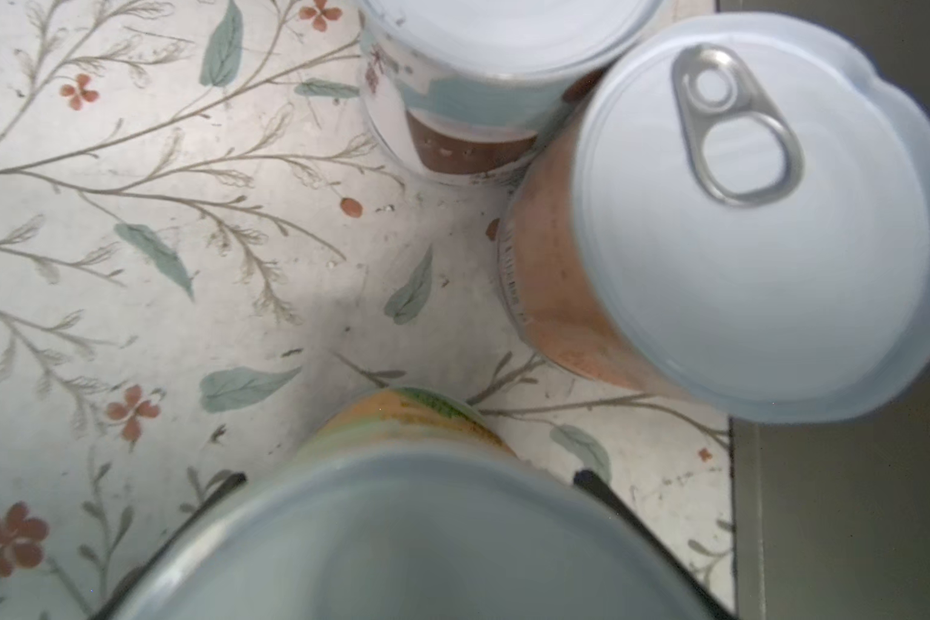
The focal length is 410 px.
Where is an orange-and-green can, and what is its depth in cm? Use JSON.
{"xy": [394, 548], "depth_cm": 5.7}
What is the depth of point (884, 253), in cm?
7.8
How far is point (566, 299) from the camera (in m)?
0.089
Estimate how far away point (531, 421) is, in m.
0.131
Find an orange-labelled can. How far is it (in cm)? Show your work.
Pixel: (765, 226)
Edges: (695, 398), (796, 19)
Apparent size = sqrt((796 - 695)^2 + (398 - 19)^2) = 392 px
Actual size ≈ 7.5 cm
Depth = focal length * actual size / apparent size = 410 * 7.5 / 392 = 7.8 cm
